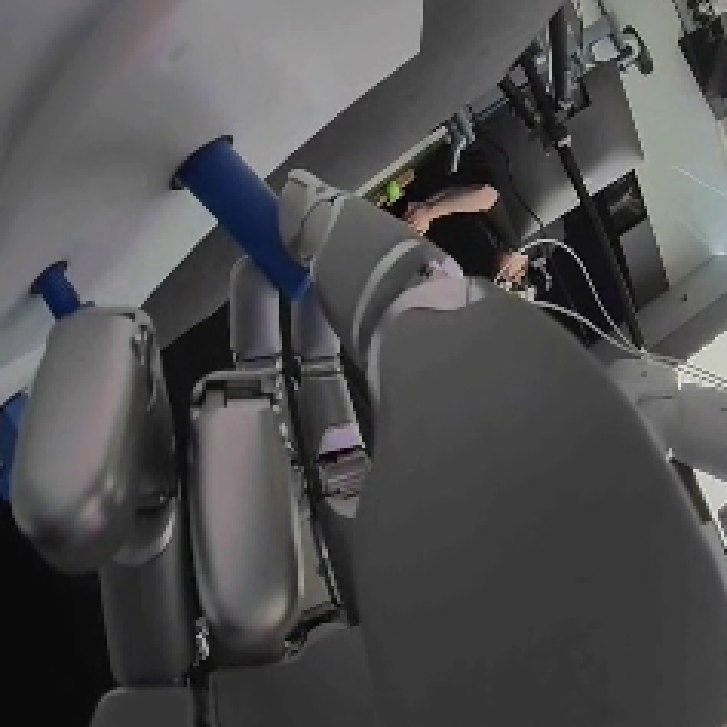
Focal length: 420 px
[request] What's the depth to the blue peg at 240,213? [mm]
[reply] 113 millimetres
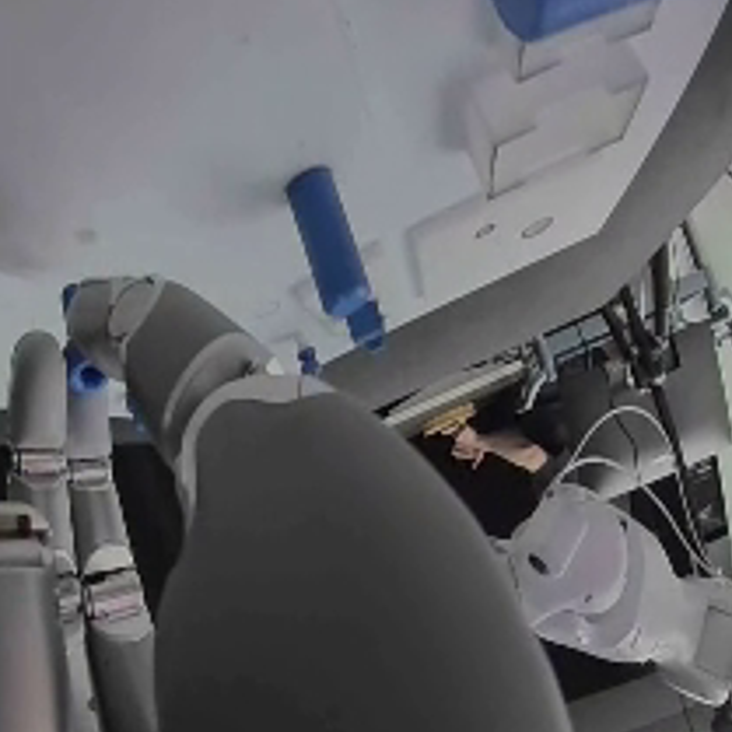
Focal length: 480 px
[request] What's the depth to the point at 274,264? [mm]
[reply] 219 millimetres
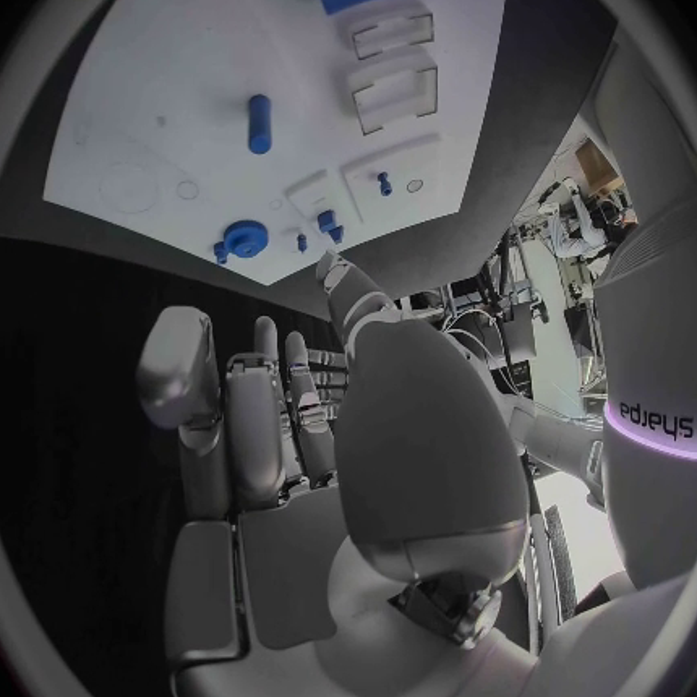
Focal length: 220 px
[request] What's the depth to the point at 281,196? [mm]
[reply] 220 millimetres
